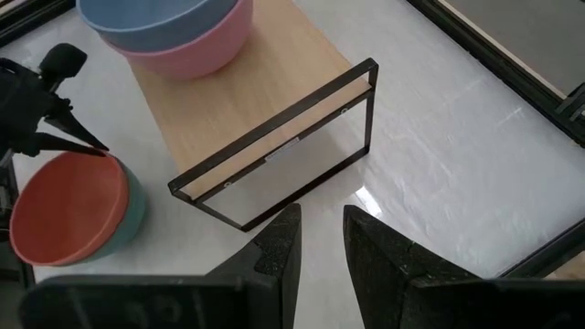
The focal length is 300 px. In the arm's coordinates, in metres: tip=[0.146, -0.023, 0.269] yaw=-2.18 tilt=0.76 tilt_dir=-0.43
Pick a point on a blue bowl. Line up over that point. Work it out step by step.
Blue bowl: pixel (171, 31)
Spot straight below the gripper: (345, 261)
Gap right in the image ≈ -0.121 m
Gap up in the image ≈ 0.161 m
Image right, in the arm's axes = (cos(yaw), sin(yaw)) = (cos(-2.18), sin(-2.18)) = (-0.572, -0.820)
Image up, in the arm's axes = (-sin(yaw), cos(yaw)) = (0.820, -0.572)
Move = gap right * image right + gap up * image up = -0.121 * (-0.572, -0.820) + 0.161 * (0.820, -0.572) = (0.201, 0.007) m
Target = tip + move = (0.146, -0.023) + (0.201, 0.007) = (0.347, -0.016) m
Length of the move = sqrt(0.201^2 + 0.007^2) = 0.201 m
Already lined up (within 0.02 m)? 0.201 >= 0.02, so no
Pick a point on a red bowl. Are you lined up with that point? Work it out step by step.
Red bowl: pixel (71, 202)
Spot straight below the gripper: (345, 261)
Gap right in the image ≈ -0.359 m
Gap up in the image ≈ 0.075 m
Image right, in the arm's axes = (cos(yaw), sin(yaw)) = (cos(-2.18), sin(-2.18)) = (-0.572, -0.820)
Image up, in the arm's axes = (-sin(yaw), cos(yaw)) = (0.820, -0.572)
Move = gap right * image right + gap up * image up = -0.359 * (-0.572, -0.820) + 0.075 * (0.820, -0.572) = (0.267, 0.251) m
Target = tip + move = (0.146, -0.023) + (0.267, 0.251) = (0.413, 0.228) m
Length of the move = sqrt(0.267^2 + 0.251^2) = 0.366 m
Lined up (within 0.02 m)? 0.366 >= 0.02, so no
